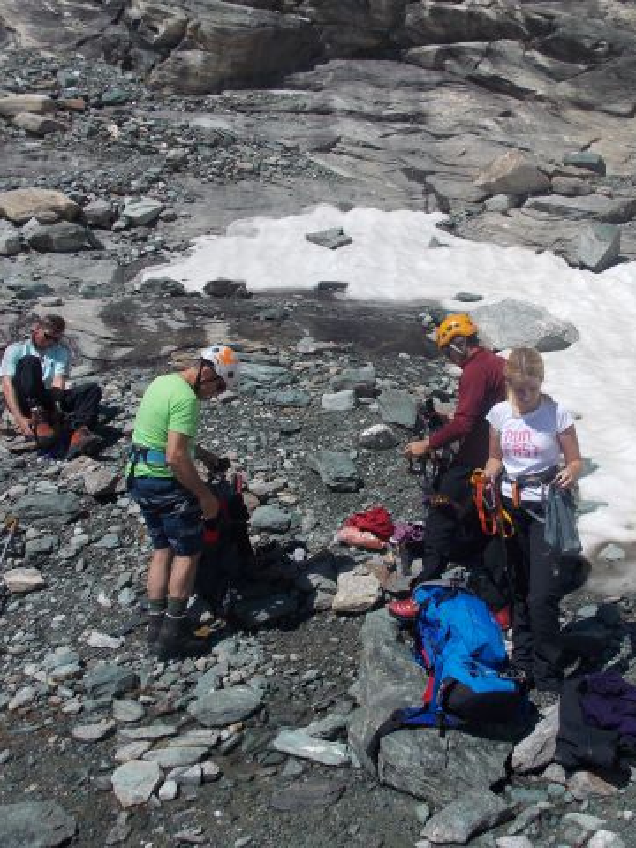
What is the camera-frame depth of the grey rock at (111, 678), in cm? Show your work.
Edge pixels: (83, 680), (139, 680)
True size parallel to the image plane ≈ 40.5 cm
Size in pixels = 139 − 83 = 56 px
Focal length ≈ 880 px
Depth = focal length × true size / size in pixels = 880 × 40.5 / 56 = 636.4 cm
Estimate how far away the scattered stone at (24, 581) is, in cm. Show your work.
Edge pixels: (2, 581), (45, 581)
True size parallel to the image plane ≈ 35.9 cm
Size in pixels = 45 − 2 = 43 px
Depth = focal length × true size / size in pixels = 880 × 35.9 / 43 = 734.7 cm
